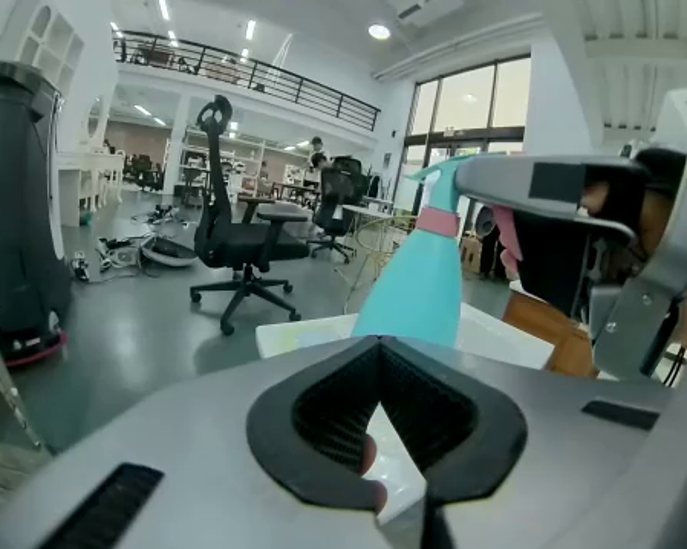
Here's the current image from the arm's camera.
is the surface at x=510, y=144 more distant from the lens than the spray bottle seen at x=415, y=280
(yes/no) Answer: Yes
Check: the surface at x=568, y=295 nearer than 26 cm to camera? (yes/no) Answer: Yes
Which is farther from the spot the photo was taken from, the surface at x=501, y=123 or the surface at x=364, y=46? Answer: The surface at x=364, y=46
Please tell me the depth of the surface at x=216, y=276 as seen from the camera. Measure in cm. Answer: Roughly 163.7 cm
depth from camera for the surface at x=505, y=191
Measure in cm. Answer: Roughly 10.2 cm
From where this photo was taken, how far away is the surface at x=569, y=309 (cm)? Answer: Roughly 10.9 cm
